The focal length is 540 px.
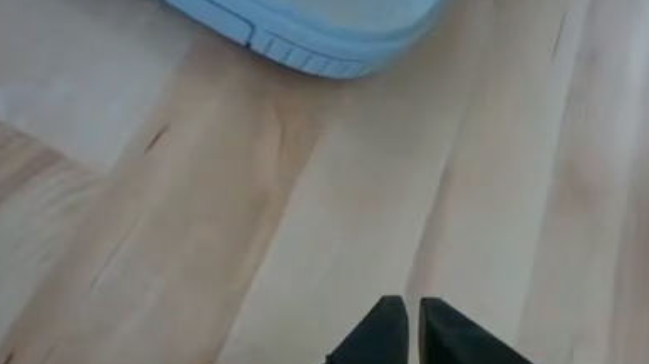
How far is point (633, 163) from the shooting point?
9.53 inches

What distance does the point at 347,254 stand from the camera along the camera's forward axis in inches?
6.32

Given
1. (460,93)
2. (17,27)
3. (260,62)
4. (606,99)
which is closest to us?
(17,27)

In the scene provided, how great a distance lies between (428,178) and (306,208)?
0.158 feet

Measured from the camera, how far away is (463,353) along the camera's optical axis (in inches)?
2.98

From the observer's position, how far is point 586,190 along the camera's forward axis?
8.72 inches

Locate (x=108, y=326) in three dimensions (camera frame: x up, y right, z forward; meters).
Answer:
(-0.033, -0.050, 0.127)

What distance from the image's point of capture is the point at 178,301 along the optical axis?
0.443 feet

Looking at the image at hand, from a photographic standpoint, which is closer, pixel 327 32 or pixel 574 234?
pixel 327 32

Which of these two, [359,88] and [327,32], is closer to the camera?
[327,32]

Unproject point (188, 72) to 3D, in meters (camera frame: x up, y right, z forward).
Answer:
(0.030, -0.037, 0.154)

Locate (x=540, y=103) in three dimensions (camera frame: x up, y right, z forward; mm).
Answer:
(33, 90, 223)

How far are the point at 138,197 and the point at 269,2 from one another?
6.0 cm

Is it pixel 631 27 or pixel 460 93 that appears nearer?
pixel 460 93

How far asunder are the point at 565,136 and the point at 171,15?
16.2cm

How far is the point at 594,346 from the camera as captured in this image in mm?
198

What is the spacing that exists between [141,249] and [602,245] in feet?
0.593

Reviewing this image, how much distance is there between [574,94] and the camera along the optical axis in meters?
0.236

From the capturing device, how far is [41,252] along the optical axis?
0.125m

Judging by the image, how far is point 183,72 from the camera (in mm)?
154

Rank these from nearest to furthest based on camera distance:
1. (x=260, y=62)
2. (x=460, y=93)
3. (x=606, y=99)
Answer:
(x=260, y=62) → (x=460, y=93) → (x=606, y=99)

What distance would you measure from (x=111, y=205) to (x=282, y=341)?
0.055m
